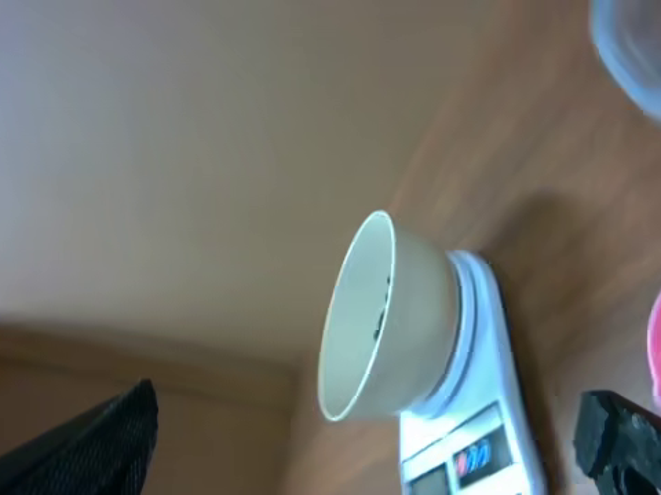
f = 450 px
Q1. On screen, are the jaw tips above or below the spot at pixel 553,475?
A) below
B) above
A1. B

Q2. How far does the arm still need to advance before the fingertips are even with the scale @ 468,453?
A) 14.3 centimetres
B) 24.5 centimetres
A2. A

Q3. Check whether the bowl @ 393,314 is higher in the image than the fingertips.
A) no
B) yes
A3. B

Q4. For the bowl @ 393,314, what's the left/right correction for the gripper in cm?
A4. 1.1 centimetres right

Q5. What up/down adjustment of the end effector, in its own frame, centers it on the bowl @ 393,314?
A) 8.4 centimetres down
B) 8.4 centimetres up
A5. A

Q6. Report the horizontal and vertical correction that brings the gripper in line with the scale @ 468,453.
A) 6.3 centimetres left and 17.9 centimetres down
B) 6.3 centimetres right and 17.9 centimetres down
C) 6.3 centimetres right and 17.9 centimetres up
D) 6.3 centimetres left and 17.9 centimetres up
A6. B

